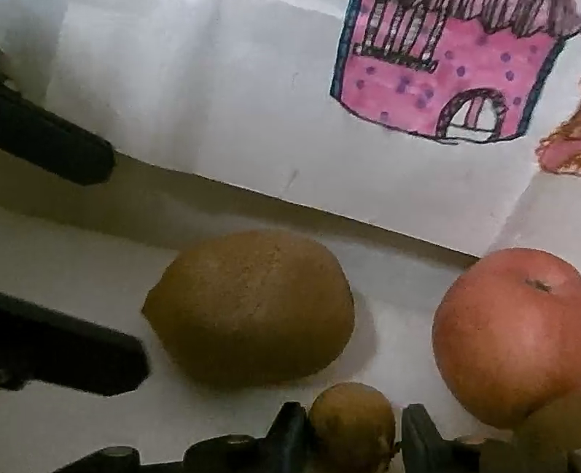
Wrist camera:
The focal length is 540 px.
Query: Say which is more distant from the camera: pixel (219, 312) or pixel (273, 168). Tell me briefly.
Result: Of pixel (219, 312) and pixel (273, 168), the one sitting further away is pixel (273, 168).
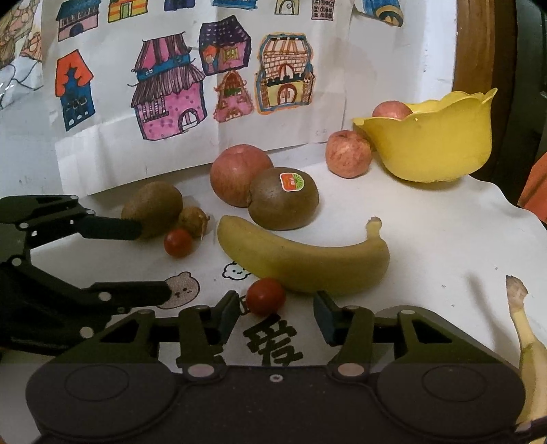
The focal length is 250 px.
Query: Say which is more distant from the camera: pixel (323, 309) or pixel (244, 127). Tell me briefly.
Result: Of pixel (323, 309) and pixel (244, 127), the one sitting further away is pixel (244, 127).
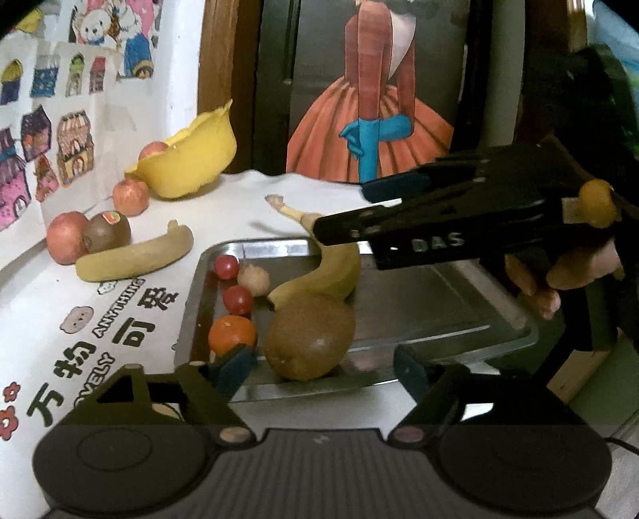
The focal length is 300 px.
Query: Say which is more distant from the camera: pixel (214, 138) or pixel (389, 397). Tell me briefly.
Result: Of pixel (214, 138) and pixel (389, 397), the one sitting further away is pixel (214, 138).
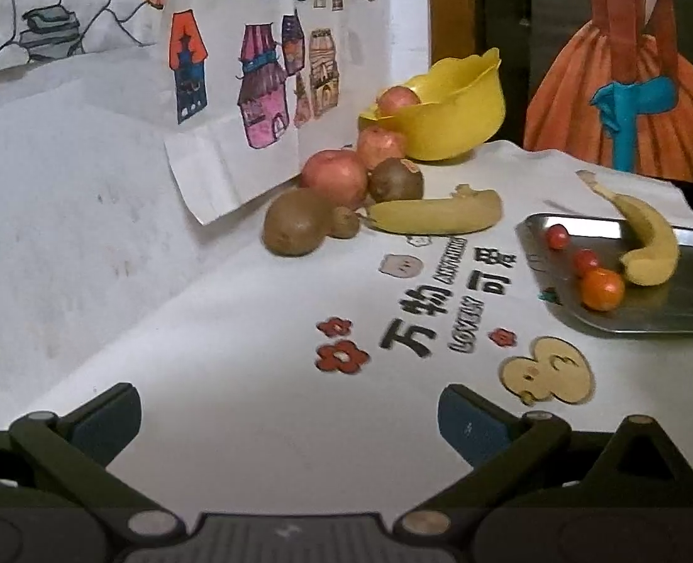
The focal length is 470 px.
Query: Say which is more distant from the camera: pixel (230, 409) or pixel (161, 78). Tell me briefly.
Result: Of pixel (230, 409) and pixel (161, 78), the one sitting further away is pixel (161, 78).
